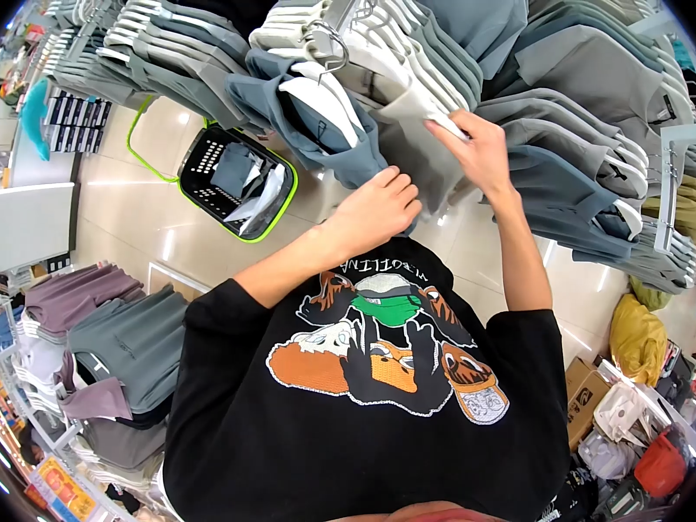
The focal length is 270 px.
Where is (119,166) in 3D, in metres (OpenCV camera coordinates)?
(-1.628, -0.679, 1.293)

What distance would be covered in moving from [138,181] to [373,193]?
1790 mm

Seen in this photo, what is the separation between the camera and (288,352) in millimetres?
260

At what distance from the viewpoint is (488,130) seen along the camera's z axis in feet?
0.870

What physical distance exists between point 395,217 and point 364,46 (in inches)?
8.38

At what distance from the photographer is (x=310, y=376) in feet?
0.743

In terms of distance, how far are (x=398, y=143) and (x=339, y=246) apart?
0.240 m

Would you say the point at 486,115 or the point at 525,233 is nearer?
the point at 525,233

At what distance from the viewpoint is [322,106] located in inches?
10.98

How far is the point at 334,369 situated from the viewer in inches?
9.36

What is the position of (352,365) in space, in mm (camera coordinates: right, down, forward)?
(4, 98, 239)

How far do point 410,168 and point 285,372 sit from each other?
43.6cm

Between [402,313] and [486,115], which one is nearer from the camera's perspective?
[402,313]

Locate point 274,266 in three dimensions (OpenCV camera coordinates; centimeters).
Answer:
(-9.1, 0.7, 32.5)

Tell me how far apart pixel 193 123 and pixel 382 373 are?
1888 millimetres

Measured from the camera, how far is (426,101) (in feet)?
0.874

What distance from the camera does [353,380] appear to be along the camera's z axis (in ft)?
0.720

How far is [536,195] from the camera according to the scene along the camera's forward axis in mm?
501

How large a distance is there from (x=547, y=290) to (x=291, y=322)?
0.374 metres

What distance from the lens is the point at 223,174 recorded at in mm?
1111
